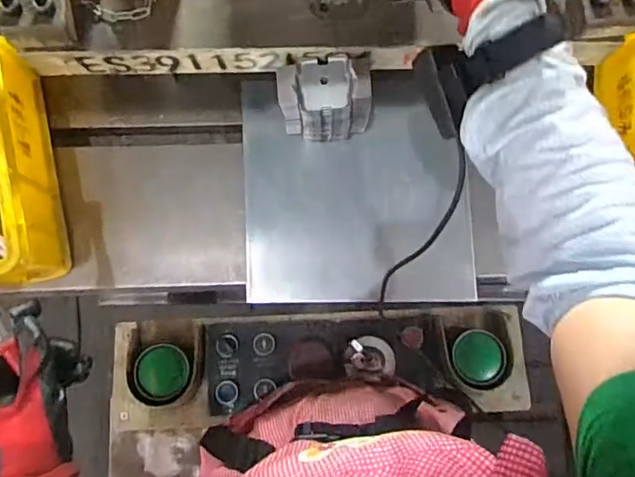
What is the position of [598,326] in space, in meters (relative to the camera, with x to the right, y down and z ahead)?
(0.171, 0.054, 0.327)

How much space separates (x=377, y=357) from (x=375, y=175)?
0.819 ft

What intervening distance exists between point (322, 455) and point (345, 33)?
385 mm

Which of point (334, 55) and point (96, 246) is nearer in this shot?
point (334, 55)

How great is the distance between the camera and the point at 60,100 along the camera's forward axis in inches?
26.20

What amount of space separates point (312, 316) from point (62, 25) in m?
0.460

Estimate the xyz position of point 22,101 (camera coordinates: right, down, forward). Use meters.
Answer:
(-0.328, -0.152, 0.597)

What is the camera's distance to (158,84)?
646mm

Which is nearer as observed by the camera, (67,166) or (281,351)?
(67,166)

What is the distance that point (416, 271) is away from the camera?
0.631m

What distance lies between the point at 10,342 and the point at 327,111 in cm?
34.6

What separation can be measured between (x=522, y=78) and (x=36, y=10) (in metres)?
0.415

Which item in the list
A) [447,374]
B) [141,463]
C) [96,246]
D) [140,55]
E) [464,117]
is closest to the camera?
[464,117]

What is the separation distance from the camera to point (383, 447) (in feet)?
1.096

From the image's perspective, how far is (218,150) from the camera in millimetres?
633

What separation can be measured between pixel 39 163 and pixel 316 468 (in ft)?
1.556

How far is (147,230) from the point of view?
61.6cm

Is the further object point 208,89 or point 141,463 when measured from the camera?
point 141,463

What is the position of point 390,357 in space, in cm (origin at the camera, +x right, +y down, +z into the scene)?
(10.0, 16.2, 73.6)

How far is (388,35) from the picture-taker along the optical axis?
52.4cm

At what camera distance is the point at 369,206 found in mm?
635

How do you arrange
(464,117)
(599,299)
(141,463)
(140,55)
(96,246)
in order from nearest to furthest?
(599,299) < (464,117) < (140,55) < (96,246) < (141,463)

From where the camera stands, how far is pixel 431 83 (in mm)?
406
